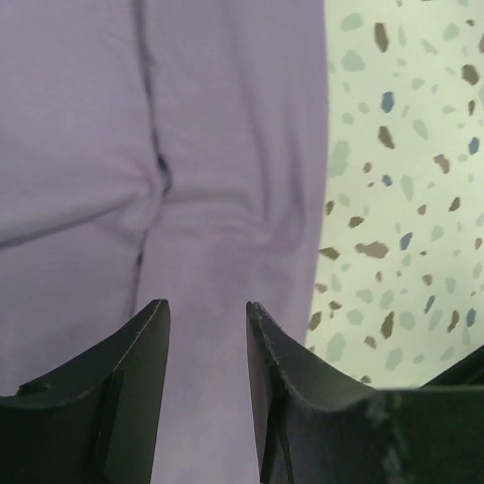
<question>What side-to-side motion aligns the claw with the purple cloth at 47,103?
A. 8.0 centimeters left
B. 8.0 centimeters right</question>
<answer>A</answer>
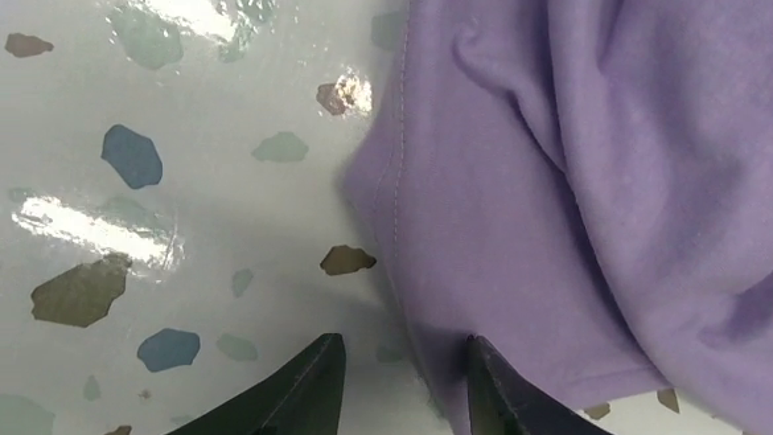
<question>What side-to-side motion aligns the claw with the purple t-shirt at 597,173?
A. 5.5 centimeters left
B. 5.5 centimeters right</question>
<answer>B</answer>
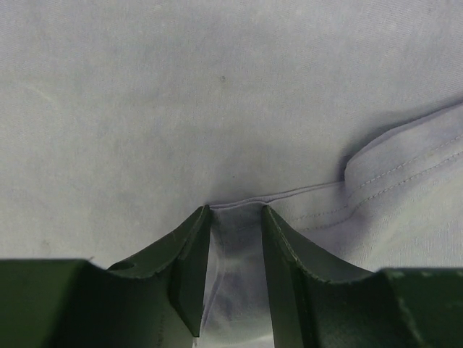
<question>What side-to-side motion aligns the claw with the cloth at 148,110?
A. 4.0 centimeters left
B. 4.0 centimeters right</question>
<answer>A</answer>
